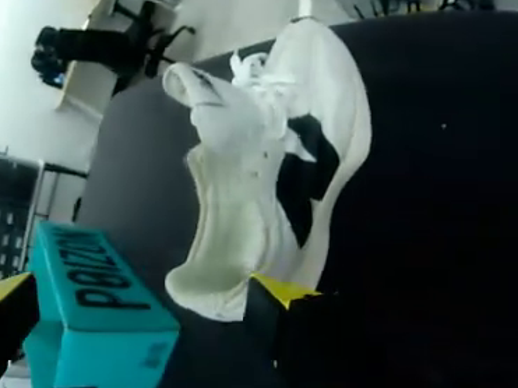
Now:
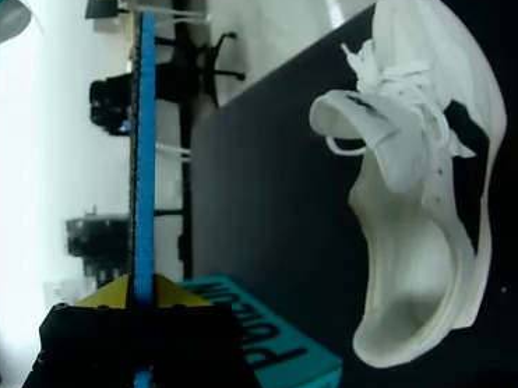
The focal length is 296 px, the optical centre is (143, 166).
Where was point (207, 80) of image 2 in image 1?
[152, 62]
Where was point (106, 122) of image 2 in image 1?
[44, 69]
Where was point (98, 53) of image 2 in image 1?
[62, 3]
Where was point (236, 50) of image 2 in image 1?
[190, 45]
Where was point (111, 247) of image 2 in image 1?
[12, 192]
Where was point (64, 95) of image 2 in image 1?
[16, 32]
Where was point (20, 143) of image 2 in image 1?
out of view
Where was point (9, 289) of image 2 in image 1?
out of view
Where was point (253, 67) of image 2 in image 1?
hidden
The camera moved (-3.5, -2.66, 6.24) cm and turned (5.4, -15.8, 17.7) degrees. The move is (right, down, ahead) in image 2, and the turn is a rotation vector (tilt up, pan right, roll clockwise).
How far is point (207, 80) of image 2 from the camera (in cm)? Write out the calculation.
Same point in image 1: (152, 62)
Lens distortion: small
With the camera's turn undone = (152, 62) rotated by (-5.4, 15.8, -17.7) degrees = (205, 79)
Disparity in x = 205 - 207 = -2 px, too small to triangulate
Estimated depth ~ 236.1 cm
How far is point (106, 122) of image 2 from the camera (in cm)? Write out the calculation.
Same point in image 1: (44, 69)
Lens distortion: too large to triangulate
Estimated depth ~ 305.3 cm
